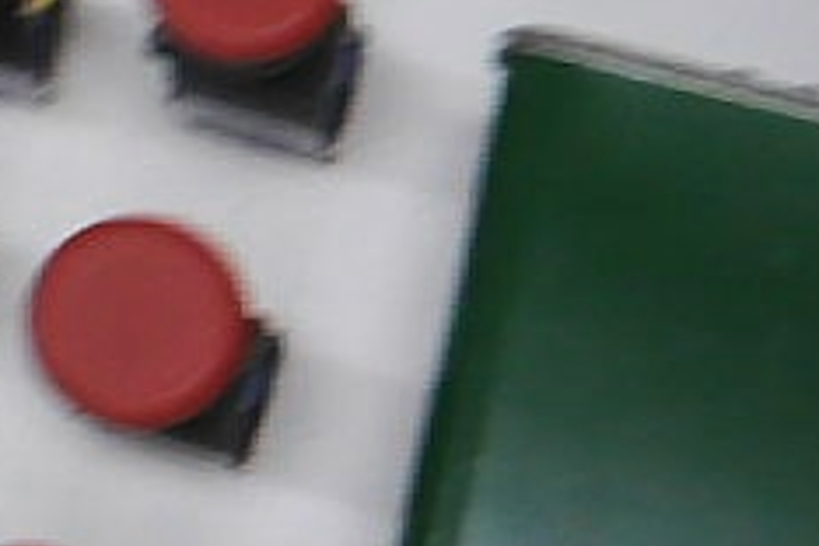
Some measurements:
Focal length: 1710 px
Input: how wide the red button cap located at (x=141, y=327) is?
Output: about 37 millimetres
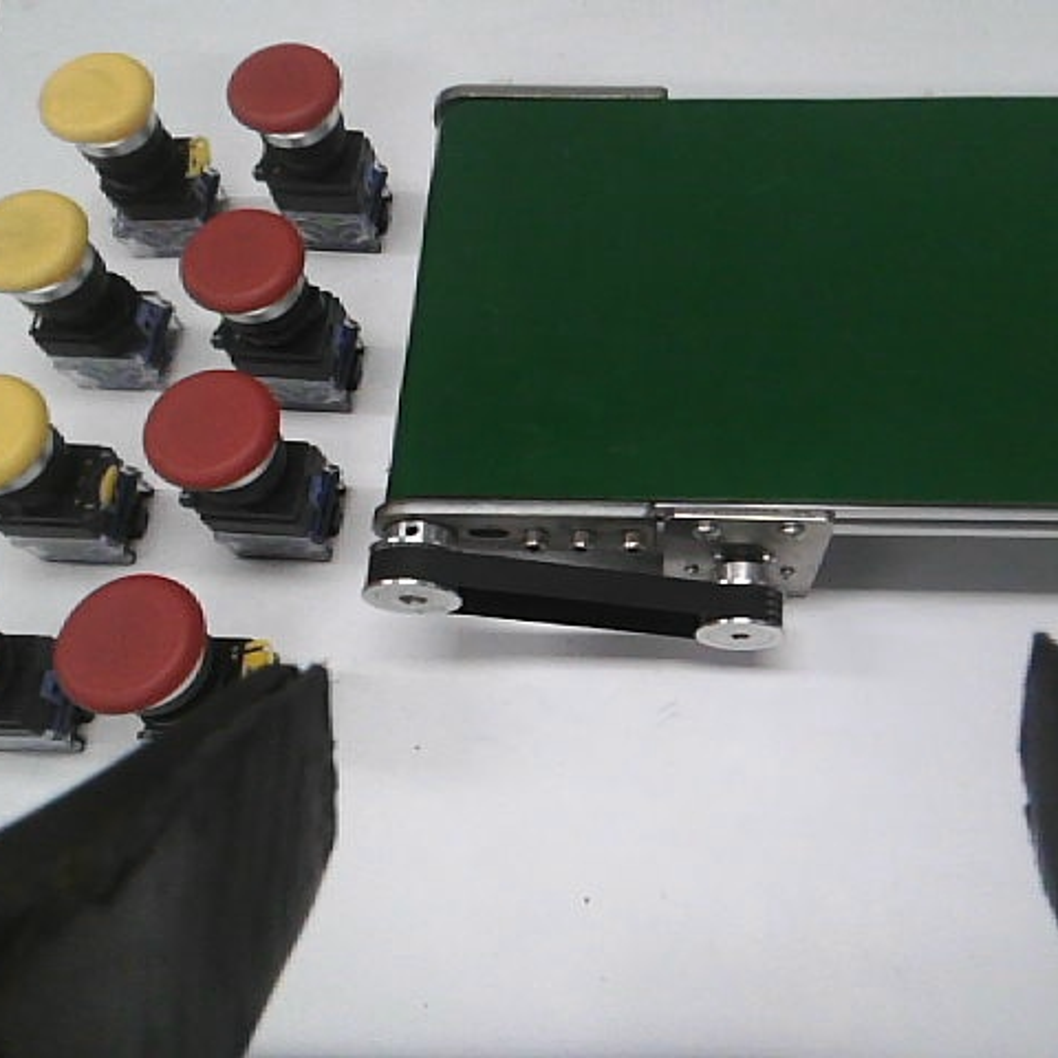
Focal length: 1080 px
Input: how wide the yellow button located at (x=98, y=98) is?
Output: about 37 millimetres
